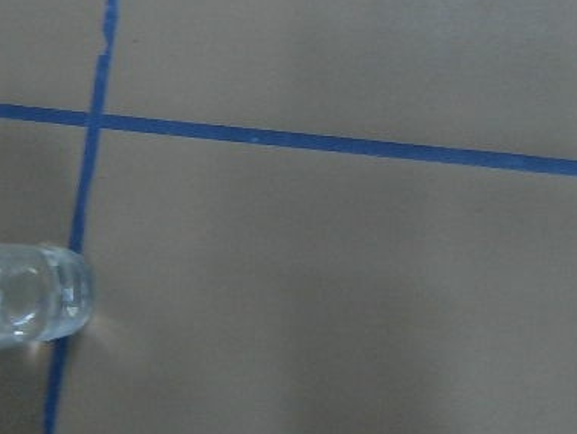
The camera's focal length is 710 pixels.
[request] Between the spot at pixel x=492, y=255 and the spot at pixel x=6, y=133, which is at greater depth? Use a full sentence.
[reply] Comparing the spot at pixel x=492, y=255 with the spot at pixel x=6, y=133, the object at greater depth is the spot at pixel x=6, y=133.
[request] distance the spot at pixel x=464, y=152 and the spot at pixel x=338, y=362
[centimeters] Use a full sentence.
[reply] The distance separating the spot at pixel x=464, y=152 and the spot at pixel x=338, y=362 is roughly 16 cm.
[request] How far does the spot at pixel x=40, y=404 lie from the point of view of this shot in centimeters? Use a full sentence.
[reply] The camera sees the spot at pixel x=40, y=404 at a depth of 49 cm.
